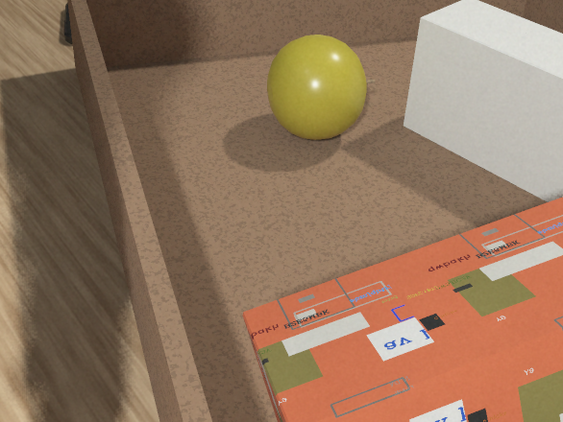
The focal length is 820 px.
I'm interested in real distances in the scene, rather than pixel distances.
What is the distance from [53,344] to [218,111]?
0.781ft

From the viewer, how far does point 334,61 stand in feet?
1.728

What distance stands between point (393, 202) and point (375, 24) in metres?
0.229

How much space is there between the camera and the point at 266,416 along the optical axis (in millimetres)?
382

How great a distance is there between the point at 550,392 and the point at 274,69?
322 millimetres

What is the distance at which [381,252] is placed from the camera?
0.479 meters

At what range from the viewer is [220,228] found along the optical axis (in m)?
0.489

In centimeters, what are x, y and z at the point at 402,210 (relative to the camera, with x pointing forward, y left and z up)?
(51.2, -7.5, 0.0)

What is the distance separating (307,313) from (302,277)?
0.479 ft

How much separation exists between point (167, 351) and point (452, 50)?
308mm

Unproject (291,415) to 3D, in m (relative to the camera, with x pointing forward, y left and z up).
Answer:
(0.262, -0.003, -0.065)

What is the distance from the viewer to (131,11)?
0.619 metres

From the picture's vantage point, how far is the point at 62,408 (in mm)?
384

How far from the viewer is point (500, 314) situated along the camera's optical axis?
0.282m

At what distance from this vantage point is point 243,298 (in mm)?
443

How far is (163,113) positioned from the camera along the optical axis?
589mm

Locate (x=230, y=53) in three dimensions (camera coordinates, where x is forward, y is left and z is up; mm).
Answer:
(665, 42, 128)

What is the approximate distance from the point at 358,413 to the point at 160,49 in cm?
44.6
